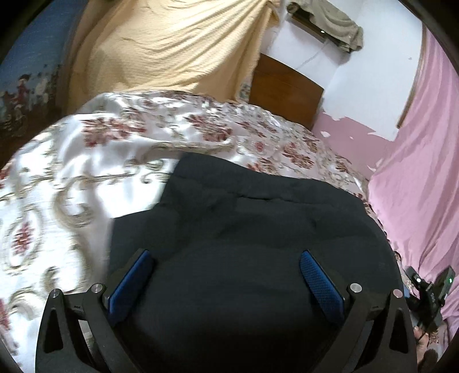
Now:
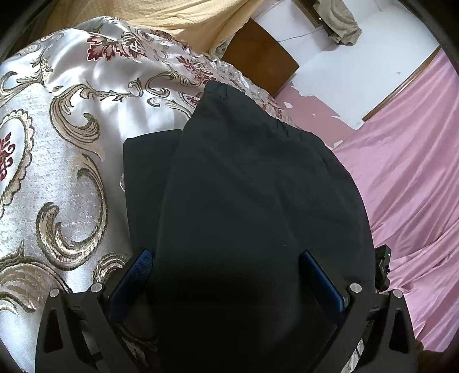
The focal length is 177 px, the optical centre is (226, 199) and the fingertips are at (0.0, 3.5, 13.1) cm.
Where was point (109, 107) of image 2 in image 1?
[104, 191]
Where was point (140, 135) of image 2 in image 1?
[125, 215]
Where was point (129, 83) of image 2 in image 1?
[125, 162]
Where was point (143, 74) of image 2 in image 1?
[137, 151]
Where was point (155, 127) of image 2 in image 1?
[142, 203]
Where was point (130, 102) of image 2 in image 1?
[123, 183]
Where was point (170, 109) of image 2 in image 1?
[160, 183]
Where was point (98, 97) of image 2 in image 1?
[96, 182]
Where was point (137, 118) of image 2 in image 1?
[127, 198]
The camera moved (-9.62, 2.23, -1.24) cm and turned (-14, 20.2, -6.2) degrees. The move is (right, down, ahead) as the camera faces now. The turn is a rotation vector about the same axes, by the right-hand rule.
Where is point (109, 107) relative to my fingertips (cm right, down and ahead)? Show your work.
In image 1: (104, 191)
Lens distortion: too large to triangulate
Estimated depth ≈ 13.1 cm
Right of the camera ≈ -11.8 cm
Down from the camera ≈ -9.3 cm
From the fingertips = (right, down, depth) - fingertips = (-11.8, -9.3, 13.1) - (0.0, 3.5, 13.1) = (-11.8, -12.8, 0.0) cm
Between the fingers? no
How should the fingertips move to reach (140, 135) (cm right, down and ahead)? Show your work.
In image 1: (125, 215)
Lens distortion: too large to triangulate
Estimated depth ≈ 13.7 cm
Right of the camera ≈ -7.7 cm
Down from the camera ≈ -5.7 cm
From the fingertips = (right, down, depth) - fingertips = (-7.7, -5.7, 13.7) - (0.0, 3.5, 13.1) = (-7.7, -9.2, 0.6) cm
Between the fingers? no
